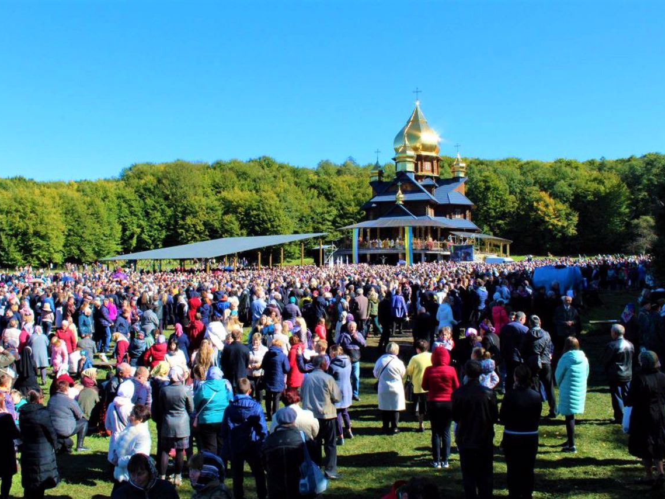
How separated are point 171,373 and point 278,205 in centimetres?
6020

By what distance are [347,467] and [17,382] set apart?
595 centimetres

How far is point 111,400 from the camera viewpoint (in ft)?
26.8

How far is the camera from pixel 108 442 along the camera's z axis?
8467mm

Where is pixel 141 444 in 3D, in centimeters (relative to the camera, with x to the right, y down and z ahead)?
(-174, 178, 545)

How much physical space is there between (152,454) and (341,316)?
4.83 m

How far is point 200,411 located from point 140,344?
4.65 meters

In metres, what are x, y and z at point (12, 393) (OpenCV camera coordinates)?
(-4.09, 1.84, 7.60)

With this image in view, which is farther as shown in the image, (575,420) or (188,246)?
(188,246)

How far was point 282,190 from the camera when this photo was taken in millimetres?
73114

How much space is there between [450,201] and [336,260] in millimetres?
17103

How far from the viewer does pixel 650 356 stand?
5.98m

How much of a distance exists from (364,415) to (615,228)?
6756 centimetres

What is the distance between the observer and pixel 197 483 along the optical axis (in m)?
4.19

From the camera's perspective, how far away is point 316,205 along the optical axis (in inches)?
2920

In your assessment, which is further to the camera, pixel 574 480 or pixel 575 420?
pixel 575 420

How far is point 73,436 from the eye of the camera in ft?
26.7

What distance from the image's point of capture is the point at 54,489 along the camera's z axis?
256 inches

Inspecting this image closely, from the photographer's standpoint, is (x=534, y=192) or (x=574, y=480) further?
(x=534, y=192)

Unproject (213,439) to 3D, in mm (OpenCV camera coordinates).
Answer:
(-1283, 2040, 6437)

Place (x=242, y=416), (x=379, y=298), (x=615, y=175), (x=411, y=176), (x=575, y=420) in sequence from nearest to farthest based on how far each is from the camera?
(x=242, y=416) → (x=575, y=420) → (x=379, y=298) → (x=411, y=176) → (x=615, y=175)

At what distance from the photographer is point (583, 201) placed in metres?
72.1

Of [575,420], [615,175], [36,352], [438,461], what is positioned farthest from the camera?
[615,175]
